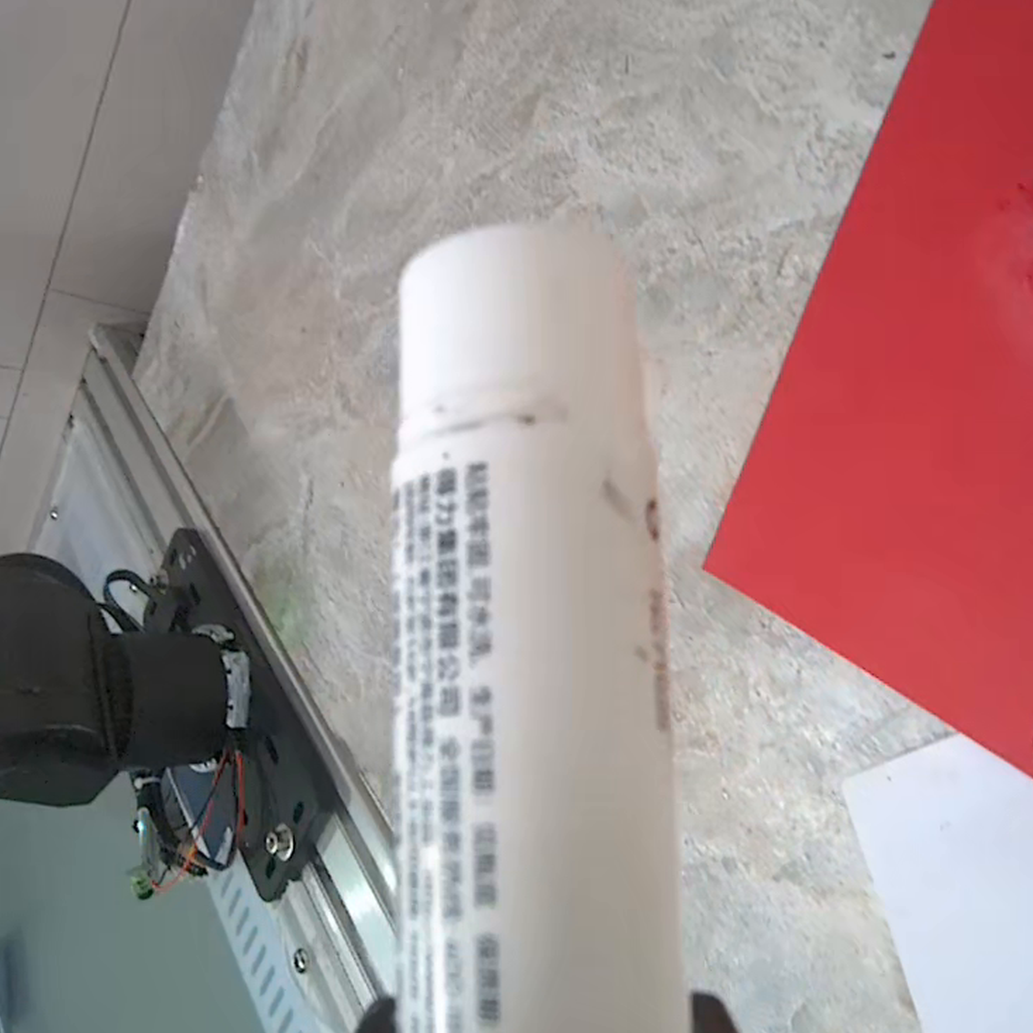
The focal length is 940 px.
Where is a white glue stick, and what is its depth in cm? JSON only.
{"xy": [546, 1002], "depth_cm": 7.1}
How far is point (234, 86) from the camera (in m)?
0.565
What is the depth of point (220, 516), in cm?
53.4
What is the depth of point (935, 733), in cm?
25.0
